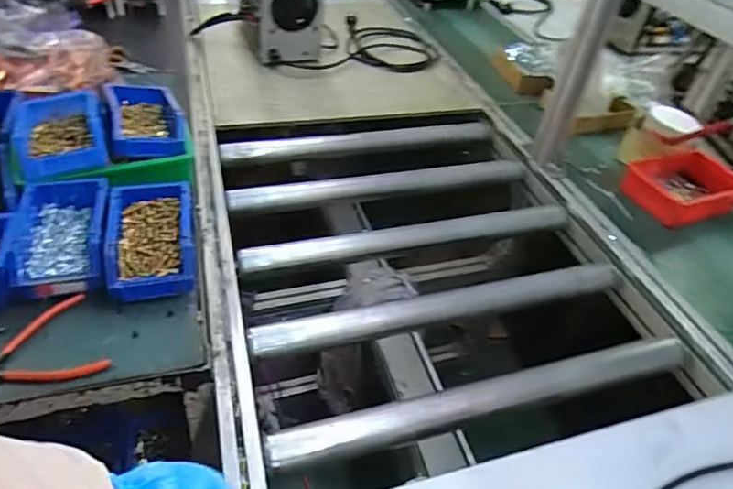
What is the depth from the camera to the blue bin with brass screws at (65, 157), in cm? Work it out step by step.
Edges: (9, 145), (105, 129)
True size across the view: about 14.2 cm
Size in pixels = sqrt((105 - 9)^2 + (145 - 129)^2) = 97 px
Focal length: about 520 px
Distance = focal length * true size / size in pixels = 520 * 14.2 / 97 = 76.1 cm
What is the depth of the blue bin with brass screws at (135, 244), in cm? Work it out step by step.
Edges: (149, 184), (149, 299)
True size across the view: about 15.5 cm
Size in pixels = 299 - 184 = 115 px
Distance = focal length * true size / size in pixels = 520 * 15.5 / 115 = 70.1 cm
